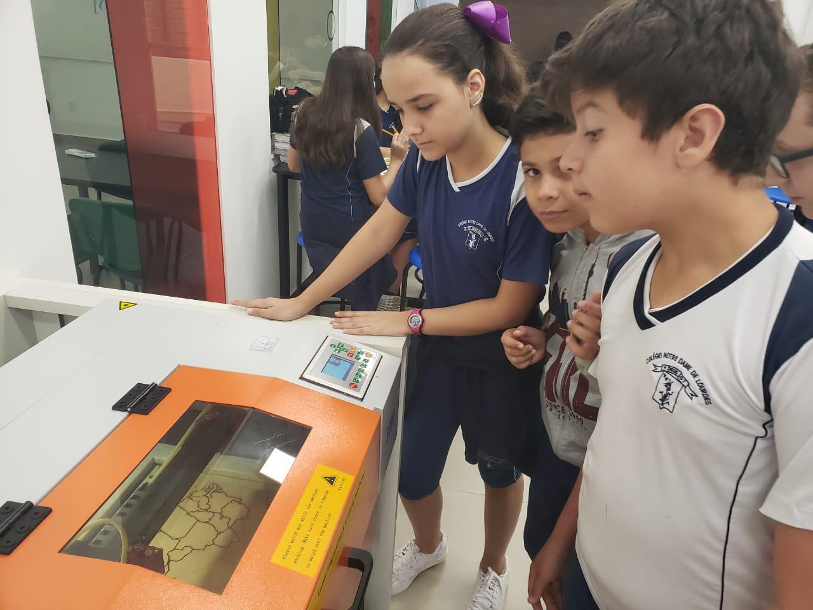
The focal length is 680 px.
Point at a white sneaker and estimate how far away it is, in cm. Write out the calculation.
Location: (415, 563)
Edges: (392, 580), (448, 539)
Size in the image = sqrt((448 - 392)^2 + (580 - 539)^2) = 69 px
Real size: about 20.0 cm
Depth = focal length * real size / size in the image = 680 * 20.0 / 69 = 197.1 cm
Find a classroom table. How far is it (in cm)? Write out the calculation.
Location: (284, 224)
Edges: (284, 162), (285, 298)
Size in the image = sqrt((285 - 284)^2 + (298 - 162)^2) = 136 px
Real size: about 62.0 cm
Depth = focal length * real size / size in the image = 680 * 62.0 / 136 = 310.0 cm
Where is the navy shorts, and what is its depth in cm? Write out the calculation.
Location: (468, 406)
Edges: (426, 496), (488, 335)
Size in the image = sqrt((488 - 426)^2 + (496 - 335)^2) = 173 px
Real size: about 40.3 cm
Depth = focal length * real size / size in the image = 680 * 40.3 / 173 = 158.4 cm
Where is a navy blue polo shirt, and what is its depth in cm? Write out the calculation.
Location: (472, 227)
Edges: (406, 155), (538, 284)
Size in the image = sqrt((538 - 406)^2 + (284 - 155)^2) = 185 px
Real size: about 39.2 cm
Depth = focal length * real size / size in the image = 680 * 39.2 / 185 = 144.1 cm
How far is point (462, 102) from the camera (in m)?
1.383
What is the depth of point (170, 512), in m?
1.112
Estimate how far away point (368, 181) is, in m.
2.769
